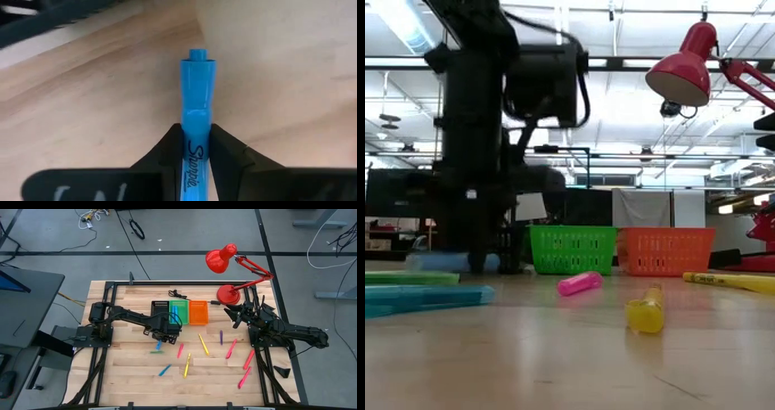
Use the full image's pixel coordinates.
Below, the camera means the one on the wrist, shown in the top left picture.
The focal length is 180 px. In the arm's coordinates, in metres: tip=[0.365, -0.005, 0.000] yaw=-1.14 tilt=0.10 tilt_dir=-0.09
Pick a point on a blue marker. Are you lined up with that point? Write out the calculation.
Blue marker: at (196, 91)
Where the gripper would land: (196, 133)
Offset right in the image ~ -0.002 m
Offset up in the image ~ 0.029 m
Image right, in the arm's axes = (cos(yaw), sin(yaw)) = (cos(-1.14), sin(-1.14)) = (0.418, -0.909)
Image up, in the arm's axes = (-sin(yaw), cos(yaw)) = (0.909, 0.418)
Move = offset right * image right + offset up * image up = -0.002 * (0.418, -0.909) + 0.029 * (0.909, 0.418) = (0.026, 0.014) m
Target = tip + move = (0.365, -0.005) + (0.026, 0.014) = (0.391, 0.009) m
Length of the move = sqrt(0.026**2 + 0.014**2) = 0.030 m
Lined up (within 0.02 m)? 0.030 >= 0.02, so no
